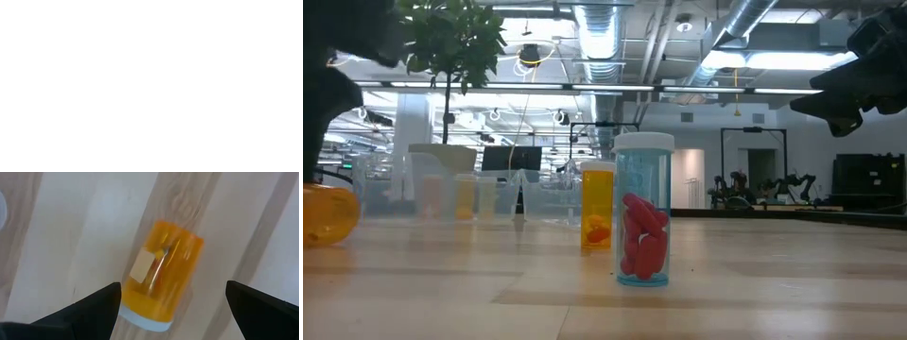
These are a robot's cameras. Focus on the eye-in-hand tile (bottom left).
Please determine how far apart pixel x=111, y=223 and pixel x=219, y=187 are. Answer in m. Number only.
0.091
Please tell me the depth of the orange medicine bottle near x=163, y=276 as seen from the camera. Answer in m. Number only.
0.123
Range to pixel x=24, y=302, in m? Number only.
0.156
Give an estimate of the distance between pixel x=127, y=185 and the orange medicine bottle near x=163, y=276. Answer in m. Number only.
0.076
